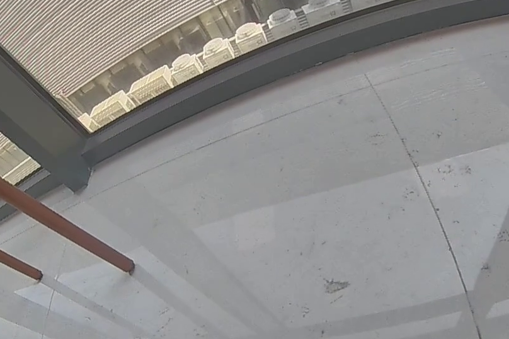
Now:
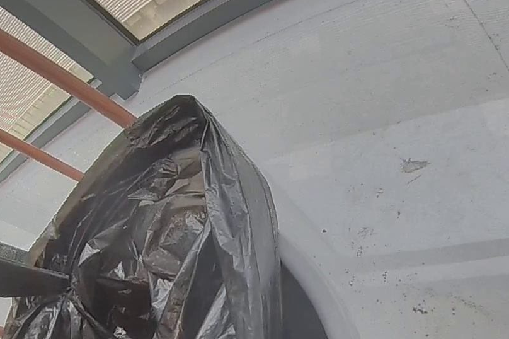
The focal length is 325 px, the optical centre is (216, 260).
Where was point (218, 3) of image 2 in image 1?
[164, 106]
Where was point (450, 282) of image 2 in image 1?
out of view
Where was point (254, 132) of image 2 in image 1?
[193, 244]
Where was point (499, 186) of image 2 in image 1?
[411, 305]
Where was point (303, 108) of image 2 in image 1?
[239, 223]
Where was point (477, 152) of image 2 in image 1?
[392, 272]
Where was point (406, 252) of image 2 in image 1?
out of view
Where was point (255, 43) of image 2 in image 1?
[196, 149]
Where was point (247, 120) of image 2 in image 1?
[188, 231]
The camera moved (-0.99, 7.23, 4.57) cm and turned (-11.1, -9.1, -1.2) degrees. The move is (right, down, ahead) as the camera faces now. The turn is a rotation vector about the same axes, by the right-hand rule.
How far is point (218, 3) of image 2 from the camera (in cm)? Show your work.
Match in image 1: (164, 106)
Lens distortion: too large to triangulate
Estimated depth ≈ 64.9 cm
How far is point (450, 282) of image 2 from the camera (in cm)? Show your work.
Match in image 1: out of view, so can't triangulate
Estimated depth ≈ 28.6 cm
